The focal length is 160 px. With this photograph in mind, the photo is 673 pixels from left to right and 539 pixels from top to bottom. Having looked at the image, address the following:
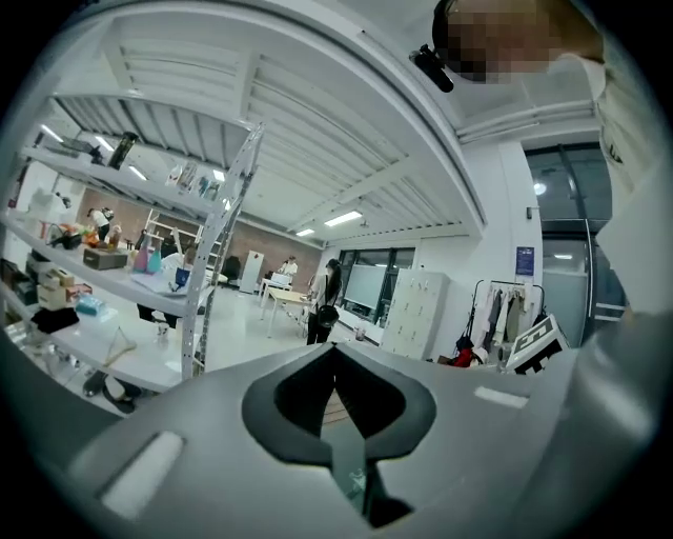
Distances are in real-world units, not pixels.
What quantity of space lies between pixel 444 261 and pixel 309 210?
3.399 meters

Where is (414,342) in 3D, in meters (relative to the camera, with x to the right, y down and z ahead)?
(1.348, 1.343, 2.470)

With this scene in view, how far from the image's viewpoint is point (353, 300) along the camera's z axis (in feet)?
16.821

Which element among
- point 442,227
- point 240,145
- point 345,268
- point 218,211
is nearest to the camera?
point 218,211

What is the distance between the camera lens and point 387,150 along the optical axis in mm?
1656

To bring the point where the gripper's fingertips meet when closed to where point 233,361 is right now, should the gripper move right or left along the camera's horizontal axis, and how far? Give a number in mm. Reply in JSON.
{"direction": "left", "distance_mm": 1291}

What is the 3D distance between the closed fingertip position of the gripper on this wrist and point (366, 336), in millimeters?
4385

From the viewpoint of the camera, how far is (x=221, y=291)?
4.444 m

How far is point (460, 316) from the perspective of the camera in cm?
237.3

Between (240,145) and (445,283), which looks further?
(445,283)

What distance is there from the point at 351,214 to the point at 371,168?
3.089 feet

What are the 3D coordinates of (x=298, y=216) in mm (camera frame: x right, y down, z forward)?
(-1204, -1511, 4631)

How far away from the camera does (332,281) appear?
2.260m

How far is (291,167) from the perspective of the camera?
240.7 cm

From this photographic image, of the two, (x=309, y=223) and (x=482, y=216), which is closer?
(x=482, y=216)

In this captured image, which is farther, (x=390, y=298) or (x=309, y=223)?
(x=309, y=223)

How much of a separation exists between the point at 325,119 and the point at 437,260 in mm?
3133

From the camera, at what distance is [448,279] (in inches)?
103.39

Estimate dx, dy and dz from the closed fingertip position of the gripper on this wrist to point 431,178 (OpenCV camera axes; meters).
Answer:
(1.070, -1.062, 1.430)

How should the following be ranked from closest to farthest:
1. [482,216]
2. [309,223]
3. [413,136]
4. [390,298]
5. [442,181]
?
[413,136] → [442,181] → [482,216] → [390,298] → [309,223]

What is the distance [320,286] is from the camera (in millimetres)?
2370

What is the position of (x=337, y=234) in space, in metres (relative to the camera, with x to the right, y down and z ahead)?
(-0.027, -1.085, 5.336)

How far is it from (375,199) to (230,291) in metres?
5.287

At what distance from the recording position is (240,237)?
16.490 feet

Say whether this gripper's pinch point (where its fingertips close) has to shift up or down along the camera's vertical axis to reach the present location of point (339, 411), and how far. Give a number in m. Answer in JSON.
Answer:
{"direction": "down", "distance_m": 1.285}

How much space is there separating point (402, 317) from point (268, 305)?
3.714 meters

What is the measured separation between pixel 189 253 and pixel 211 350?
1275 mm
